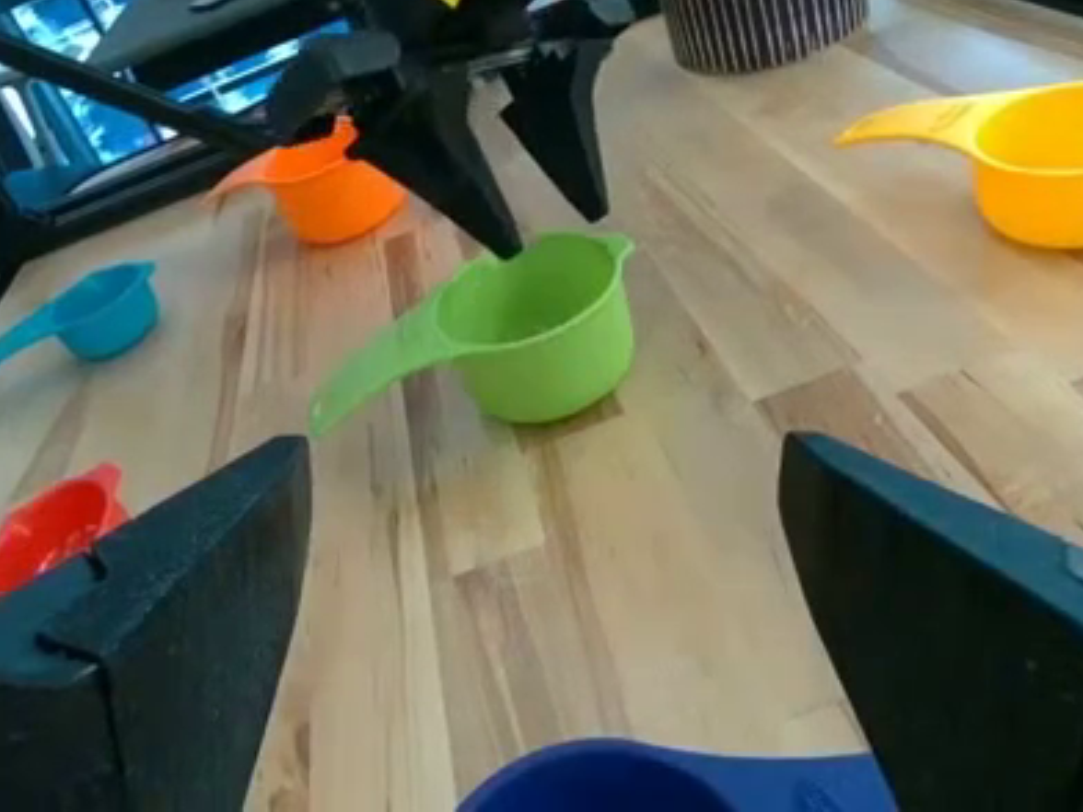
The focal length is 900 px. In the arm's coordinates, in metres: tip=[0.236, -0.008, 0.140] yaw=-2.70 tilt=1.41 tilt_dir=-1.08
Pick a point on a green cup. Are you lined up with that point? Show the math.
Green cup: pixel (537, 346)
Going straight down, the gripper lands: below the image
Gap right in the image ≈ -0.020 m
Gap up in the image ≈ 0.193 m
Image right, in the arm's axes = (cos(yaw), sin(yaw)) = (cos(-2.70), sin(-2.70)) = (-0.904, -0.427)
Image up, in the arm's axes = (-sin(yaw), cos(yaw)) = (0.427, -0.904)
Move = gap right × image right + gap up × image up = -0.020 × (-0.904, -0.427) + 0.193 × (0.427, -0.904) = (0.100, -0.166) m
Target = tip + move = (0.236, -0.008) + (0.100, -0.166) = (0.336, -0.174) m
Distance to move = √(0.100² + (-0.166)²) = 0.194 m
Lined up (within 0.02 m)? 0.194 ≥ 0.02, so no
